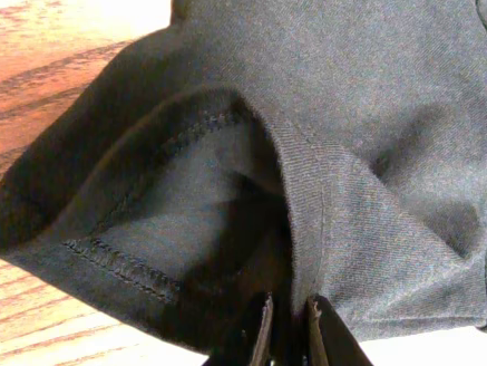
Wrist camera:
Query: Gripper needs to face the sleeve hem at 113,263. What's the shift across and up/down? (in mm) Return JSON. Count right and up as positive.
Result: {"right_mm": -54, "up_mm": 2}
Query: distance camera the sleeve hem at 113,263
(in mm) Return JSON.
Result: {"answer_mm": 109}
